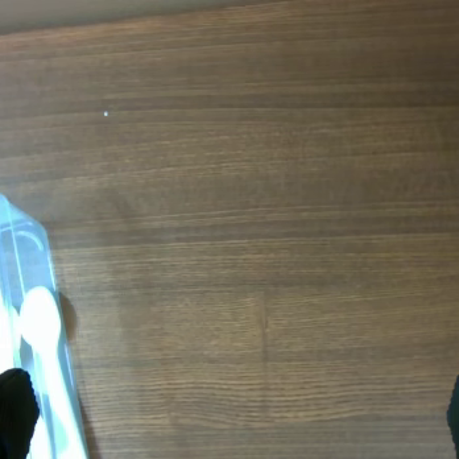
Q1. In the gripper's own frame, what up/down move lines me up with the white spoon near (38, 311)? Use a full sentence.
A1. The gripper's vertical error to the white spoon near (38, 311), expressed in its own frame, is 0.126 m down.

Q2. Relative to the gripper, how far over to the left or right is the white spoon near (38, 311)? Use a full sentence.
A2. The left/right gap between the gripper fingers and the white spoon near (38, 311) measures 0.164 m left.

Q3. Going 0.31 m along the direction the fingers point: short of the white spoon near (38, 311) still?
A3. no

